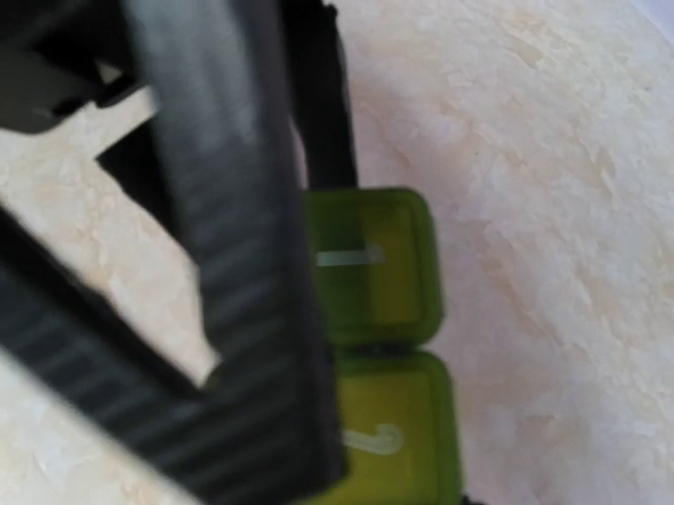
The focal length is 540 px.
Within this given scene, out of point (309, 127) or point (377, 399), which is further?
point (309, 127)

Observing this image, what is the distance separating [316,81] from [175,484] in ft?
0.302

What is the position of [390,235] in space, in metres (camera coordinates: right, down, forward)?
(0.010, -0.003, 0.093)

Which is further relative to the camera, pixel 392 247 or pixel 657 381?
pixel 657 381

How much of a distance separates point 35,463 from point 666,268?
1.140 ft

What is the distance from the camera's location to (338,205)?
9.4cm

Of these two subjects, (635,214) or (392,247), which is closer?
(392,247)

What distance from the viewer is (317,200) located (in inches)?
3.71

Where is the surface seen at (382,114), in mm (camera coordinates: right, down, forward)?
(31, -85, 322)

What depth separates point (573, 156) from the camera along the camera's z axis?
33.1 centimetres

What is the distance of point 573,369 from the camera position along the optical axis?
9.89 inches

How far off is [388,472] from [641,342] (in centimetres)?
24.5

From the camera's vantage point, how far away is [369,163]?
0.299 metres

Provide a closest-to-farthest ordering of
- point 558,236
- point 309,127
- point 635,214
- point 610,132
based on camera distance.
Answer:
point 309,127, point 558,236, point 635,214, point 610,132

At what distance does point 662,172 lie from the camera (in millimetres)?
342

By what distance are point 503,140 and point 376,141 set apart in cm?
8.5

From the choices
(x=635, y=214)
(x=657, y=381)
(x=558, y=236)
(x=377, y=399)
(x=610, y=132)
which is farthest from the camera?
(x=610, y=132)

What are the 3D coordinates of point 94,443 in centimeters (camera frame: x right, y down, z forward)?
(-9.7, 7.8, 20.1)

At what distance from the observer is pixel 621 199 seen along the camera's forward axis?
0.319 meters

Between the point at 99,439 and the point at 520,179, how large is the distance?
0.265 meters

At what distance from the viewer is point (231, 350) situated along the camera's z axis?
49 mm

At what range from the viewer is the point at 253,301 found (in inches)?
1.89
